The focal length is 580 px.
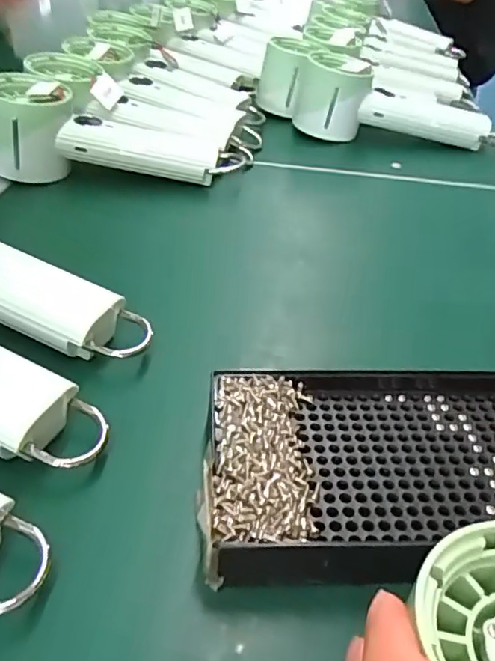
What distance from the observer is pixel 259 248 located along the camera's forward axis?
0.407m

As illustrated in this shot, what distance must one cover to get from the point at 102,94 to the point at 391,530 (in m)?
0.409

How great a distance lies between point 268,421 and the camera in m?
0.237

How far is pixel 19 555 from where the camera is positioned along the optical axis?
210 millimetres

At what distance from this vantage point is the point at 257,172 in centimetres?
49.7

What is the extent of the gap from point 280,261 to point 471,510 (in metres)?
0.219

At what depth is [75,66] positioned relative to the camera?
50.8 centimetres

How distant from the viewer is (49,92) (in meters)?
0.451

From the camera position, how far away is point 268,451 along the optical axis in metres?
0.224

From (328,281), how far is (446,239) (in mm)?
119

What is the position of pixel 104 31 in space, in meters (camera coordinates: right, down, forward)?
(-0.144, -0.299, 0.596)

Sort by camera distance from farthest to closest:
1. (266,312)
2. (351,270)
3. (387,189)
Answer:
(387,189) > (351,270) > (266,312)

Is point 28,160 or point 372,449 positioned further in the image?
point 28,160

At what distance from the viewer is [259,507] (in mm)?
202

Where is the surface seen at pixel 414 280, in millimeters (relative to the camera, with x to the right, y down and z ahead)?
(109, -32, 386)

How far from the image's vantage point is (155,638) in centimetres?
24.2

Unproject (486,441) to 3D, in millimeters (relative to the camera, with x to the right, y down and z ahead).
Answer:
(102, 47, 250)

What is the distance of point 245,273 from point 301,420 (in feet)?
0.510

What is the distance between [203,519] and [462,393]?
0.141 metres

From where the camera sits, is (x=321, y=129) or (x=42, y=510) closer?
(x=42, y=510)

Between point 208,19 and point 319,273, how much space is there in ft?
1.646

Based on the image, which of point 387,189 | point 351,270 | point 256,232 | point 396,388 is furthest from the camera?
point 387,189

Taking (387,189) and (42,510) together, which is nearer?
(42,510)
